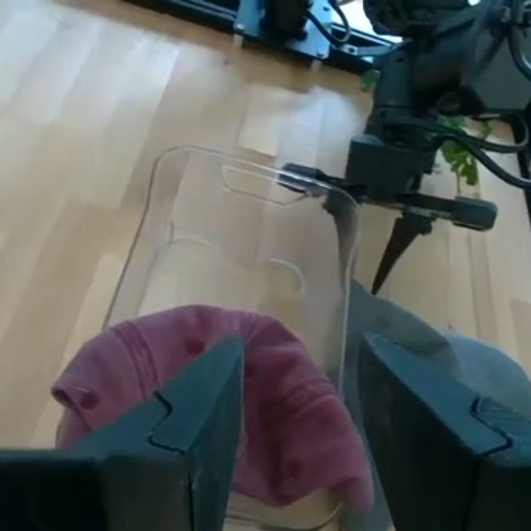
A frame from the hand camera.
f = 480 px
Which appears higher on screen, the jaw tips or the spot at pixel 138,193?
the spot at pixel 138,193

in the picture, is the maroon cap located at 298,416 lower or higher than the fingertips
lower

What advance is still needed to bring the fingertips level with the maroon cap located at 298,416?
5.1 inches

